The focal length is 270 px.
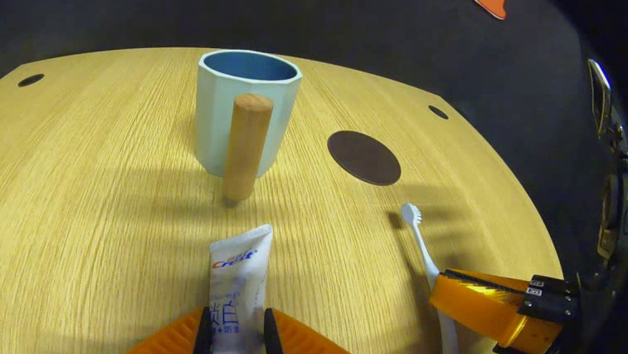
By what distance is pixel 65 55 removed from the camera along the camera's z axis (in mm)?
347

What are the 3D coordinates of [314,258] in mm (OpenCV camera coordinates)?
(3, 69, 193)

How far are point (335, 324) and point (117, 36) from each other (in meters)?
0.661

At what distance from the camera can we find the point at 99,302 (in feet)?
0.355

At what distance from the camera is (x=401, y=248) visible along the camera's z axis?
9.13 inches

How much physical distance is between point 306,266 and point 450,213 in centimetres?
21.3

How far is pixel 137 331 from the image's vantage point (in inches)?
4.22

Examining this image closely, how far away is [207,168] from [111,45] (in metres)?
0.492

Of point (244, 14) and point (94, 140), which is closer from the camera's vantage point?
point (94, 140)

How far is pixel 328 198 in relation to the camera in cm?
24.5

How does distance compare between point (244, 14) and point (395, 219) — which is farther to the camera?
point (244, 14)

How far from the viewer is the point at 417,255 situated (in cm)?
23.2

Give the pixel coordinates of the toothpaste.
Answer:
[240,292]

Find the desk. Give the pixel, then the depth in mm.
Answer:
(33, 227), 116 mm

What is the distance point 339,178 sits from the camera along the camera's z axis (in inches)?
10.65

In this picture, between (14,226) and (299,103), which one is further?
(299,103)

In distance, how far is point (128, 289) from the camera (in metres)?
0.124

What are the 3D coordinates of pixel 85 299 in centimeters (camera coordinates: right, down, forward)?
(-14.0, 9.0, 10.4)

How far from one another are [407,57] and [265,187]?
58.1cm
